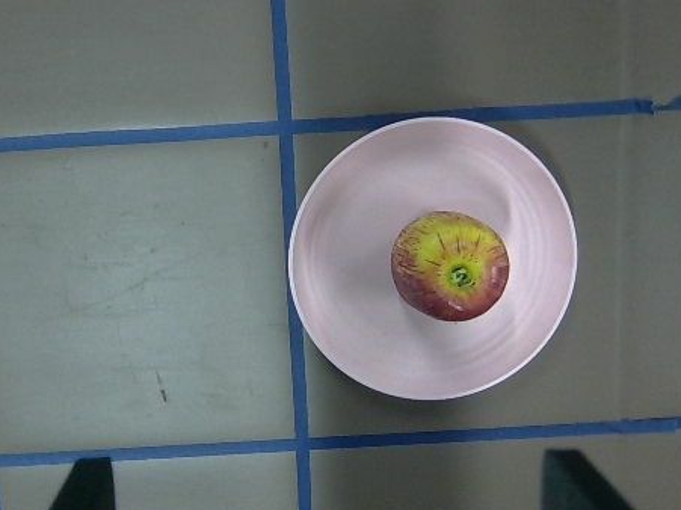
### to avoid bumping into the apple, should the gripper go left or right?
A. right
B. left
B.

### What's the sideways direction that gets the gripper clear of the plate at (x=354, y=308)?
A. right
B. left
B.

